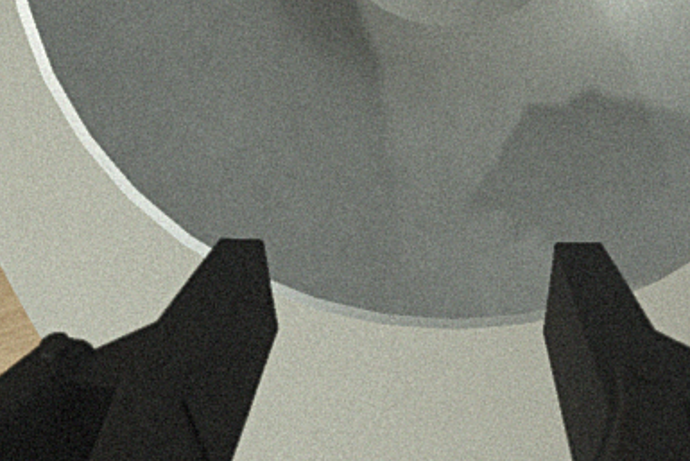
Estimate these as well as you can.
Operator: How much should the claw move across and up or down to aim at the bowl at pixel (448, 0)?
Robot: Right by 8 mm, up by 39 mm
Operator: how much further does the gripper need to advance to be level with the bowl at pixel (448, 0)
Robot: Approx. 78 mm
